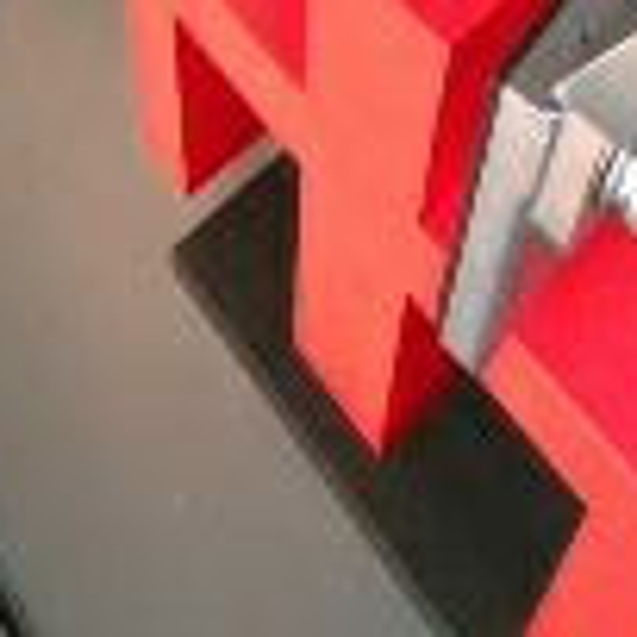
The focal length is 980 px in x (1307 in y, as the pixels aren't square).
How far off is the point at (421, 471) from whoever took this picture, in mm? 228 mm
Let me know the depth of the point at (352, 209). (Unit: mm) 187 mm
At what distance from the camera does the point at (615, 234) appear, in mm? 174 mm
Relative to the camera, is the point at (434, 377) nearer than the point at (359, 28)? Reply YES or NO. NO
Work out how far the point at (246, 34) is from the camera's viewpoint. (Unit: mm) 190 mm
What is the depth value of the point at (265, 177), in mm? 260 mm
Tell me how far it is between the point at (265, 177) and the point at (615, 234). (Unit: mm) 109 mm
